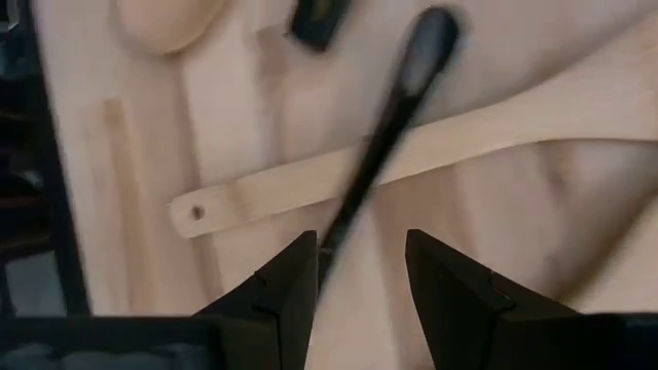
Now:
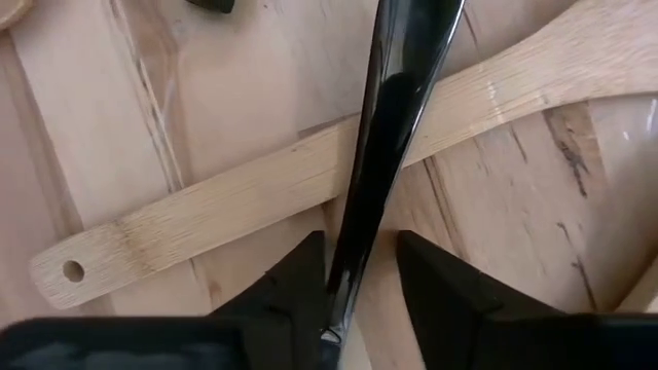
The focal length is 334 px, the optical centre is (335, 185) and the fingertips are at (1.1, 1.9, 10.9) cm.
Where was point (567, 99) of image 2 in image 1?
[556, 136]
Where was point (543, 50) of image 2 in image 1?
[539, 101]
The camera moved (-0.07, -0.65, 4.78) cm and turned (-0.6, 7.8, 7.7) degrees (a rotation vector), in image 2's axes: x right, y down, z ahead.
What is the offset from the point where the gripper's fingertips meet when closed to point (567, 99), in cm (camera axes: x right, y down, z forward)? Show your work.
Same point in image 1: (556, 136)
Lens distortion: small
Without the rotation = (556, 136) rotated by (0.6, -7.8, -7.7) degrees = (488, 112)
Parallax in x = 488 - 567 = -79 px
Pixels from centre = 488 - 335 = 153 px
Depth = (focal length · move right - pixels from centre · move ahead) / parallax = (334 · (-0.07) - 153 · 4.78) / (-79) = (-23.38 - 731.34) / (-79) = -754.72 / (-79) = 9.6 cm
Right of the camera = (x - centre x) · depth / focal length = (567 - 335) · 9.6 / 334 = 6.7 cm
Down from the camera = (y - centre y) · depth / focal length = (99 - 185) · 9.6 / 334 = -2.5 cm
From the fingertips = (right, down, depth) - fingertips = (6.7, -2.5, 9.6) - (1.1, 1.9, 10.9) = (5.6, -4.4, -1.3) cm
Between the fingers? no
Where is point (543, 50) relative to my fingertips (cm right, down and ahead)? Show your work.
Same point in image 1: (539, 101)
Lens distortion: small
Without the rotation = (539, 101) rotated by (0.6, -7.8, -7.7) degrees = (470, 81)
Parallax in x = 470 - 543 = -73 px
Pixels from centre = 470 - 335 = 135 px
Depth = (focal length · move right - pixels from centre · move ahead) / parallax = (334 · (-0.07) - 135 · 4.78) / (-73) = (-23.38 - 645.3) / (-73) = -668.68 / (-73) = 9.2 cm
Right of the camera = (x - centre x) · depth / focal length = (543 - 335) · 9.2 / 334 = 5.7 cm
Down from the camera = (y - centre y) · depth / focal length = (50 - 185) · 9.2 / 334 = -3.7 cm
From the fingertips = (right, down, depth) - fingertips = (5.7, -3.7, 9.2) - (1.1, 1.9, 10.9) = (4.6, -5.6, -1.7) cm
Between the fingers? no
